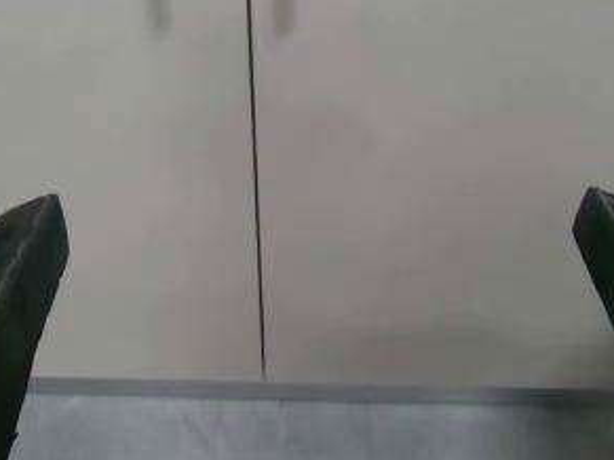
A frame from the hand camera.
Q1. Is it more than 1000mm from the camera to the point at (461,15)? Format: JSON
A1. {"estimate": false}

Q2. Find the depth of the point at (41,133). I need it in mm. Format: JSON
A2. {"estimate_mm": 505}

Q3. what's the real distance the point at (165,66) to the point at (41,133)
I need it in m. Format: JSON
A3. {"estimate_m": 0.115}

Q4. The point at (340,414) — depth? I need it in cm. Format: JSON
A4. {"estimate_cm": 80.6}

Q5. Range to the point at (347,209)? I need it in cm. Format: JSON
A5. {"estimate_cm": 55.0}

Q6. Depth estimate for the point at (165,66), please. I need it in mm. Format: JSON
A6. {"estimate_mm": 467}

